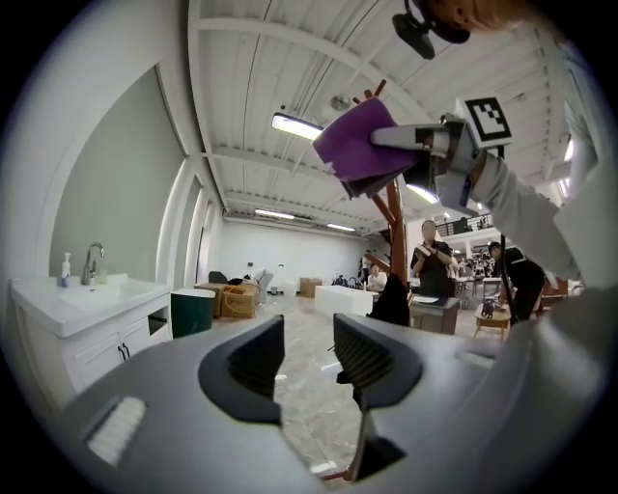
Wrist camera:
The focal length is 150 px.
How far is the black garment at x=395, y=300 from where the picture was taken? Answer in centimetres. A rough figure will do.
25 cm.
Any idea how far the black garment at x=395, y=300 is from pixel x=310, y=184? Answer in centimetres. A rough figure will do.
321 cm.
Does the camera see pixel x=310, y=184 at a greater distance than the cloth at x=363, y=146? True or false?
True.
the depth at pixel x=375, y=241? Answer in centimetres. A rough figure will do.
550 cm.
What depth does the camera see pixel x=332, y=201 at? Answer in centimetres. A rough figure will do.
379 cm.
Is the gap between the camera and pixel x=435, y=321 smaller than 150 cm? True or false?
True.
